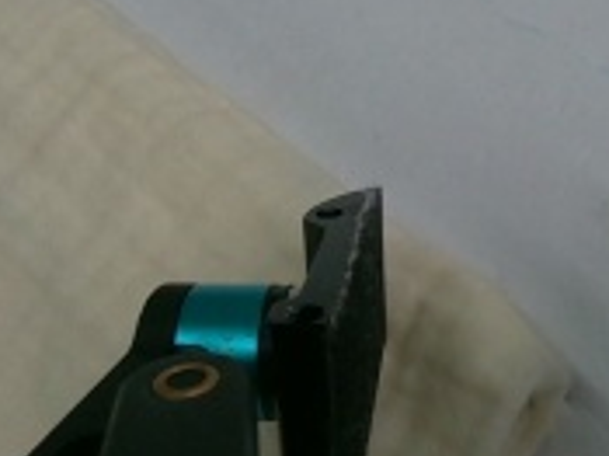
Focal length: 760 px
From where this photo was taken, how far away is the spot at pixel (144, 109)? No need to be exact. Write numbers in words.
fifteen centimetres
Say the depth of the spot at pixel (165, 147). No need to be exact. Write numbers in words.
fourteen centimetres
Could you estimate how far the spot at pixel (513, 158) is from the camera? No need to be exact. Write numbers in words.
thirteen centimetres
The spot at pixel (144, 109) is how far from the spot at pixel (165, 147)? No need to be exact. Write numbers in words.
one centimetre
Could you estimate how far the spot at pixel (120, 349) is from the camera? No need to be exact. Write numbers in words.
twelve centimetres
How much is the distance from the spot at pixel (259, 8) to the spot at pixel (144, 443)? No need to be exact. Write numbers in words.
eleven centimetres
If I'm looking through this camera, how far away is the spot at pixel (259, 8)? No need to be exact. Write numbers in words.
fifteen centimetres
